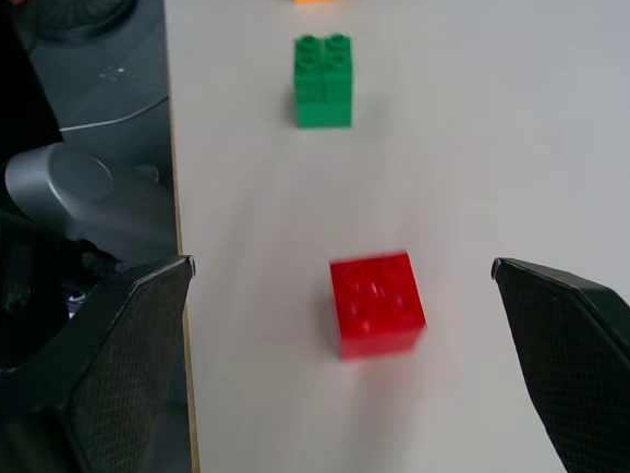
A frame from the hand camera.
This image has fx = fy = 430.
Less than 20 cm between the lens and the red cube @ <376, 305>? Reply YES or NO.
YES.

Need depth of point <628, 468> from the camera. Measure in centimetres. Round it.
Roughly 6 cm from the viewpoint.

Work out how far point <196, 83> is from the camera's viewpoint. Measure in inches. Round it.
The depth is 11 in.

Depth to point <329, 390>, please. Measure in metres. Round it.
Around 0.18 m.

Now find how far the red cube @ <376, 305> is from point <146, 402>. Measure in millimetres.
Roughly 103 mm in a straight line.

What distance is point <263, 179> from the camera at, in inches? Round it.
Around 9 in.

